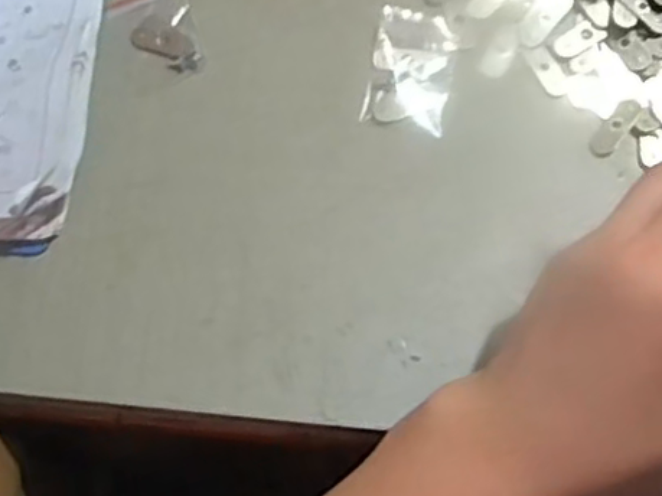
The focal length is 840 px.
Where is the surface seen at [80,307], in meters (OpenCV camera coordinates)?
(-0.108, 0.026, 0.360)

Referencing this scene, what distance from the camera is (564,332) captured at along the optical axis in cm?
29.2

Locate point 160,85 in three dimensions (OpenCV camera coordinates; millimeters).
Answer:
(-81, -77, 402)

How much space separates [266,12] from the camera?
419 mm

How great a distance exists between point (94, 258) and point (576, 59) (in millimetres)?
242

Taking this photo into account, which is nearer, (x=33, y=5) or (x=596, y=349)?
(x=596, y=349)

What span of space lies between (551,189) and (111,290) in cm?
20.1

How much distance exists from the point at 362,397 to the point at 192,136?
0.145m

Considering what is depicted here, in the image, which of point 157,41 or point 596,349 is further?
point 157,41

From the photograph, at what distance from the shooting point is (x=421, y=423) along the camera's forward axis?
12.42 inches

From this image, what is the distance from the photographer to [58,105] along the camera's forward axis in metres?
0.368

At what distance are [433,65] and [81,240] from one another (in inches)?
7.17

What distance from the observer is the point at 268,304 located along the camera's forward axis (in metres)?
0.364

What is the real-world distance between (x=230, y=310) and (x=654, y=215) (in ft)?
0.573

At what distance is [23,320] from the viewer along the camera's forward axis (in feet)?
1.169

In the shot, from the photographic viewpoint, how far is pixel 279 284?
14.44 inches

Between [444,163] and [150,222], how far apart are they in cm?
13.7

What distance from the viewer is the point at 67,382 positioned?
0.344 m

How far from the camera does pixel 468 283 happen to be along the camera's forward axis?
1.204 feet

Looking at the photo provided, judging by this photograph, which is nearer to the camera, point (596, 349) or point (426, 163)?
point (596, 349)

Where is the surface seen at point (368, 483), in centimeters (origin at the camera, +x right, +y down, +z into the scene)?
(1.4, 9.0, 31.9)
